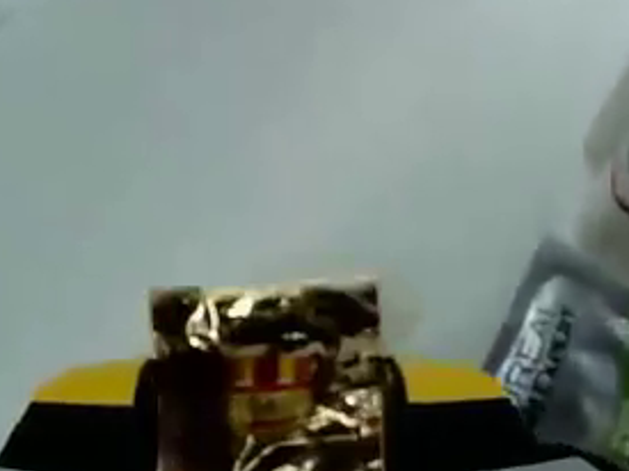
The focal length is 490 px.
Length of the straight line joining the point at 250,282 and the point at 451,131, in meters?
0.117 m.
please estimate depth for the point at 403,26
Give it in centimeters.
25.2 cm.
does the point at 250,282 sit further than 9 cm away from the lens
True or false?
True.
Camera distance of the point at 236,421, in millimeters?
120 mm.
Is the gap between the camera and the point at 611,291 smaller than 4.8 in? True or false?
False.
